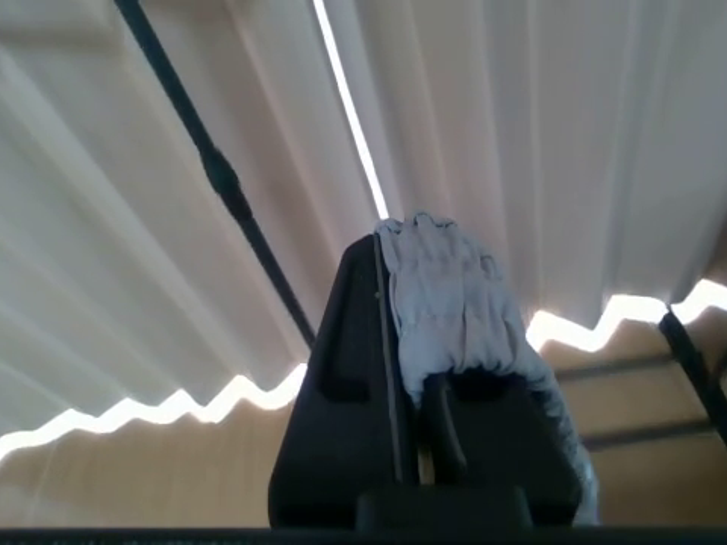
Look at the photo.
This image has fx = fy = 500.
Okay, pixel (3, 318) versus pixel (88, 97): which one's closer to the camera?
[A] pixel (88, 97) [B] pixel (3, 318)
[A]
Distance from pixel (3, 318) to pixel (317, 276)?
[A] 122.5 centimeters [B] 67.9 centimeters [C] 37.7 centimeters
[B]
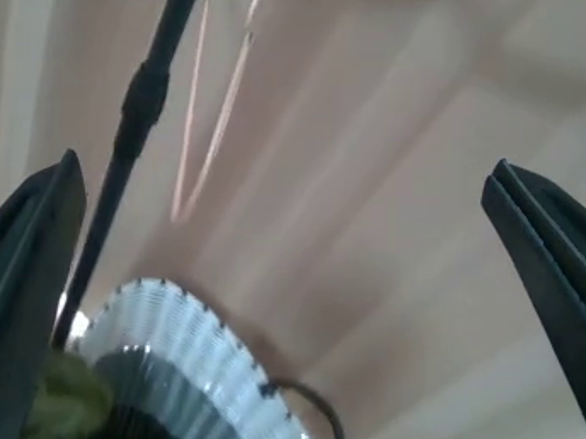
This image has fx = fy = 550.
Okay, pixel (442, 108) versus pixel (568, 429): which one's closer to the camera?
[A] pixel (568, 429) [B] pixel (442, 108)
[B]
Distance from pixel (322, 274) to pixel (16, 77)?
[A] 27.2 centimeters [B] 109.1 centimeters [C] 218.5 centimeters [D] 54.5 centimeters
[D]
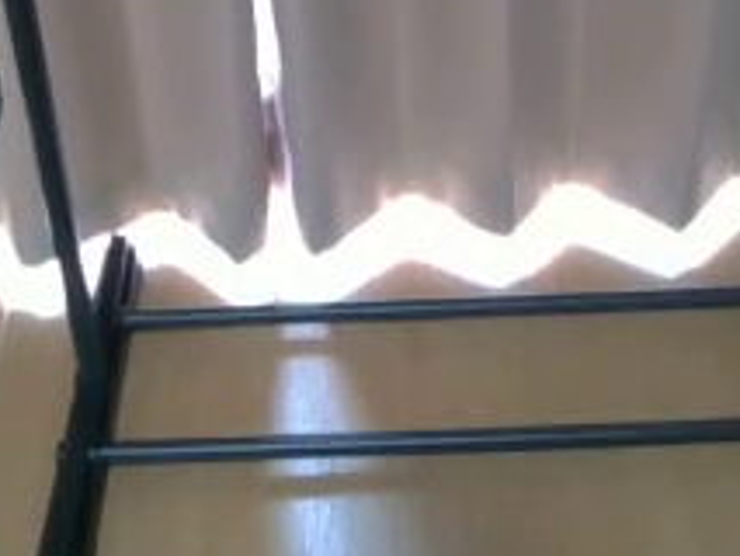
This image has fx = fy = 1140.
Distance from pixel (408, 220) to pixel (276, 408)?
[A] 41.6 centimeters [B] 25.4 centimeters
[B]
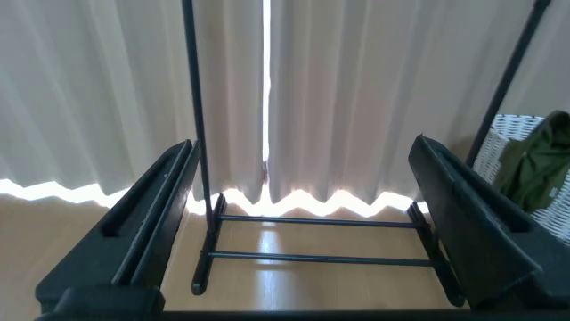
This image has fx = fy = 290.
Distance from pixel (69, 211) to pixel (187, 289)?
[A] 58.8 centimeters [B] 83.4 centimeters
[A]
